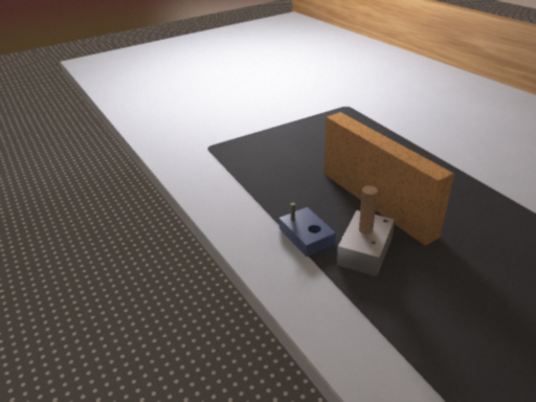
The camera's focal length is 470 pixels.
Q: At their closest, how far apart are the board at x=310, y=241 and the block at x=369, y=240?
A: 1.4 cm.
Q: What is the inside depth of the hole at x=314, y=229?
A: 1.2 cm.
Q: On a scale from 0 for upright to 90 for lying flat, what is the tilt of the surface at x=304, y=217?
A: 90 degrees.
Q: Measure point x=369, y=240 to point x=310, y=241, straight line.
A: 7.3 cm.
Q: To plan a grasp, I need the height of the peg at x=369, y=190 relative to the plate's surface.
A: 6.1 cm.
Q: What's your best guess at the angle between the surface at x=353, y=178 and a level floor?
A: 90 degrees.
